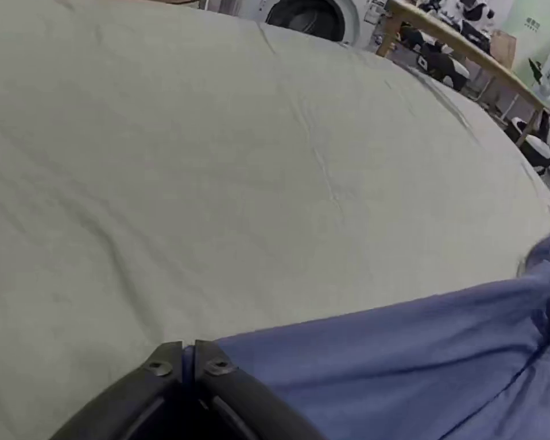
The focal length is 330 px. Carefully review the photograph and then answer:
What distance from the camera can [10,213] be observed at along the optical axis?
18.8 centimetres

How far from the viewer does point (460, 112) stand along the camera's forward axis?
84.2cm

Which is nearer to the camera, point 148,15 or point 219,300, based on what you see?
point 219,300

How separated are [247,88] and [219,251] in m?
0.29

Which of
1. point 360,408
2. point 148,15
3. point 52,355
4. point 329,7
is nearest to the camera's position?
point 52,355

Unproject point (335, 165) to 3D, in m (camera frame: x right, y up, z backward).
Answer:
(0.075, 0.064, -0.394)

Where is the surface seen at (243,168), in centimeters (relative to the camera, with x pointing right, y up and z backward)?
(-3.0, 5.1, -32.4)

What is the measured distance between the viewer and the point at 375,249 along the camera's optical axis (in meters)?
0.33

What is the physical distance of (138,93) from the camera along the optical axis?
0.34 metres

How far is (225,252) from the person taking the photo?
0.25 meters

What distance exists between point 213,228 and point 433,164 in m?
0.43

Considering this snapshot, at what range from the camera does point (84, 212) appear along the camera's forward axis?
0.718 ft

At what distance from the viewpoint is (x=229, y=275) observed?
0.24 m

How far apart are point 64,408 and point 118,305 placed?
76mm

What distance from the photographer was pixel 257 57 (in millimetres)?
545

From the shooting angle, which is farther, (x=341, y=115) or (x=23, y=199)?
(x=341, y=115)

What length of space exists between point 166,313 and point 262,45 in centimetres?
58.0

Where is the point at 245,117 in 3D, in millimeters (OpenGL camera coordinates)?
(-33, 126, -390)

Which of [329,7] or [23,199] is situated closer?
[23,199]

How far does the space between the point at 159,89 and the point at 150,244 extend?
0.760ft

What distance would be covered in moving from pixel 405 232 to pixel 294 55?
450mm

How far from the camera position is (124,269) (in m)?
0.21

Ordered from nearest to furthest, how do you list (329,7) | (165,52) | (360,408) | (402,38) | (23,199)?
(360,408)
(23,199)
(165,52)
(329,7)
(402,38)
